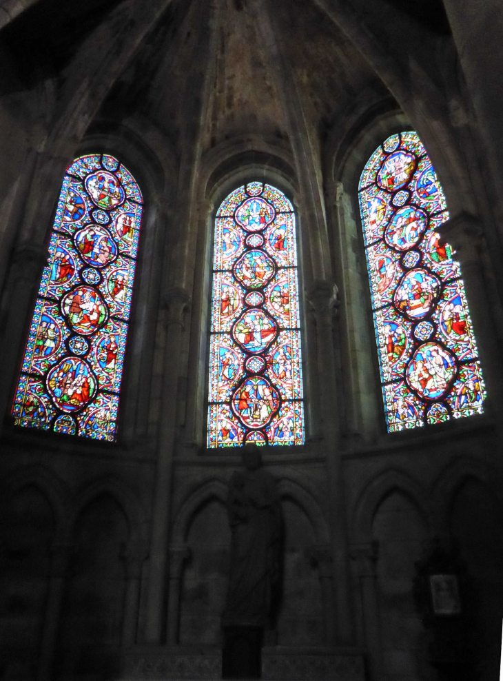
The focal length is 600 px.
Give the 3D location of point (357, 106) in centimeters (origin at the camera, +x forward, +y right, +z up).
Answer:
(1028, 181, 400)

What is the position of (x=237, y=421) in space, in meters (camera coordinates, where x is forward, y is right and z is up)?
(9.01, -0.21, -1.21)

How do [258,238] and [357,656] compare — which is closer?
[357,656]

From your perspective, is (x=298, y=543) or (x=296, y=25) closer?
(x=298, y=543)

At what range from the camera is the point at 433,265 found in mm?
8828

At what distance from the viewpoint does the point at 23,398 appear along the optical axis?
8.02m

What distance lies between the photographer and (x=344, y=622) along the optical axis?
23.1 ft

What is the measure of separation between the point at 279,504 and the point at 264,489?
292 mm

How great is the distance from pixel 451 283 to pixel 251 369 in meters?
3.21

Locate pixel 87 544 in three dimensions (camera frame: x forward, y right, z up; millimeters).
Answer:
(7645, -2088, -2587)

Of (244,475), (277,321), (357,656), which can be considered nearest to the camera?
(357,656)

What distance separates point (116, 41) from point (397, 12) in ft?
13.6

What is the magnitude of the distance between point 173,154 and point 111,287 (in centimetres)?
294

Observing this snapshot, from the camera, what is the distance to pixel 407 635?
6969 mm

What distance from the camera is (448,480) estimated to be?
283 inches

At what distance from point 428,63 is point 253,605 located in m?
7.51

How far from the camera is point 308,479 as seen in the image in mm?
8164

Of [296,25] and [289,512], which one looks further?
[296,25]

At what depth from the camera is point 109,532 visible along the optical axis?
7852 mm

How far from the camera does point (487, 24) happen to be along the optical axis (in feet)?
11.2

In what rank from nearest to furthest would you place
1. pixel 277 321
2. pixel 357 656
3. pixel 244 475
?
pixel 357 656 → pixel 244 475 → pixel 277 321

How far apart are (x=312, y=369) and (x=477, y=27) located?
5953 mm

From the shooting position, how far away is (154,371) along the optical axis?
358 inches
